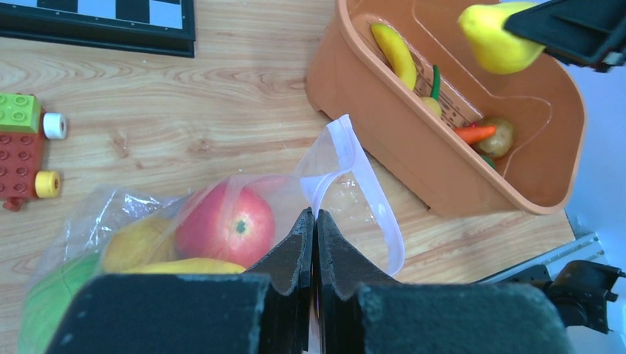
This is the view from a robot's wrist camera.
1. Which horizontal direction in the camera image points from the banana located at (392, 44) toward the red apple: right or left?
left
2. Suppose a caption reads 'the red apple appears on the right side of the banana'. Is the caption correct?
no
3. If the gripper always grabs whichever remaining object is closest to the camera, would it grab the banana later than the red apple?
yes
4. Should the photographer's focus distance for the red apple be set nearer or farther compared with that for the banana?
nearer
